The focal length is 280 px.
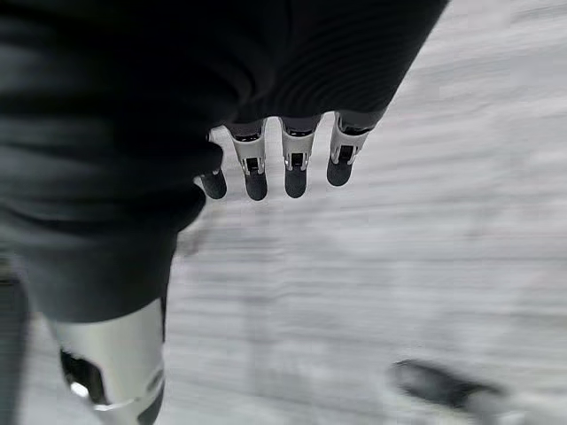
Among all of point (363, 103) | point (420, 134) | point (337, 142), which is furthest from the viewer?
point (420, 134)

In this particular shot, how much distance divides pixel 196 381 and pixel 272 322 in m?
0.253

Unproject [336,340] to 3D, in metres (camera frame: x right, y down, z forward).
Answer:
(0.146, 0.250, 0.618)

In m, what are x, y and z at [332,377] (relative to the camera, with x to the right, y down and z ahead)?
(0.135, 0.325, 0.606)

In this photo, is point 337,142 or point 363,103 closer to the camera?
point 363,103

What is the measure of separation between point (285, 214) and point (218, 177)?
1.729 feet

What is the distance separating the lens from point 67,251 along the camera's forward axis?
2.07 inches

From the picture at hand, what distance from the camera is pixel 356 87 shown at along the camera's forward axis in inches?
3.08

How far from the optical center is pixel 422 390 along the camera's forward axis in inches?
21.43

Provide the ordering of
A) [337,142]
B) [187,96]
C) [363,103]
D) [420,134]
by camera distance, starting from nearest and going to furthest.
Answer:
1. [187,96]
2. [363,103]
3. [337,142]
4. [420,134]

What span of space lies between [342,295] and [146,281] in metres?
0.616

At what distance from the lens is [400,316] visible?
0.584 metres

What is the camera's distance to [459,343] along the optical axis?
0.543 metres

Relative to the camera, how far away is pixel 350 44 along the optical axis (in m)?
0.064

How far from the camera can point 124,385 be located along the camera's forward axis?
6.6 cm

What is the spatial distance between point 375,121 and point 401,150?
24.29 inches

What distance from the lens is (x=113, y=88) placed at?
1.82 inches

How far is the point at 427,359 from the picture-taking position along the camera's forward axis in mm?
553

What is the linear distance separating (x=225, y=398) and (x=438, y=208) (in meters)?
0.654

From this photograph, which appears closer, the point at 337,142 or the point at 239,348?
the point at 337,142

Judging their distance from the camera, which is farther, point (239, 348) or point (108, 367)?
point (239, 348)

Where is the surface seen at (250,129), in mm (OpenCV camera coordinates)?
(-8, -40, 116)

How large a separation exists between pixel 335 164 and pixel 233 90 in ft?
0.428
